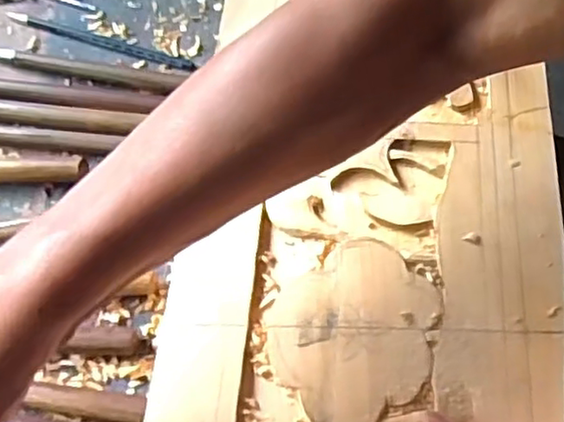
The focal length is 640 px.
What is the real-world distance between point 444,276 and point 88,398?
0.239 m

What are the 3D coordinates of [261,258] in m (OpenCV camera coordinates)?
(-0.011, 0.031, 0.435)

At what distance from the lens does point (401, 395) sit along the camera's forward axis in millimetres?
388

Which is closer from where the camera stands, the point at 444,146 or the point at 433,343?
the point at 433,343

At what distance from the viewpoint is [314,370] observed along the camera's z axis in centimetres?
39.8

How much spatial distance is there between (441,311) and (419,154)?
0.375ft

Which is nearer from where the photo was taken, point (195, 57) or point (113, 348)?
point (113, 348)

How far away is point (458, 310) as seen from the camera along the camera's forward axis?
40.0 centimetres

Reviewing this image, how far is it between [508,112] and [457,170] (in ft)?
0.199

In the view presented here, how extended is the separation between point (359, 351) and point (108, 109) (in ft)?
0.927

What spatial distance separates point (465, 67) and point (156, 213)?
0.519 feet

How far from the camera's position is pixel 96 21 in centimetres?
58.8

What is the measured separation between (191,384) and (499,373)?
0.183 metres

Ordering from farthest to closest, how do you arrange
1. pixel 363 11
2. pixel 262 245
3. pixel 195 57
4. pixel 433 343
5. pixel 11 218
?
pixel 195 57, pixel 11 218, pixel 262 245, pixel 433 343, pixel 363 11

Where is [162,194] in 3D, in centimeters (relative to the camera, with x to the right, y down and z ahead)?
(-4.8, -0.8, 28.7)

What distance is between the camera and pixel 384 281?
414mm

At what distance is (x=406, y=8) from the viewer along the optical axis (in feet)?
0.918

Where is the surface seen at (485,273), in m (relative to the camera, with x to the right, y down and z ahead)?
(0.133, 0.042, 0.407)

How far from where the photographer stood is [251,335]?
0.414m

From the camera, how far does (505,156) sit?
43.7cm

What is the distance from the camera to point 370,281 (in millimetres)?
415

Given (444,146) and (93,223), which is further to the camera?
(444,146)

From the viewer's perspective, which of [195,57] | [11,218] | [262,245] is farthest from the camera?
[195,57]
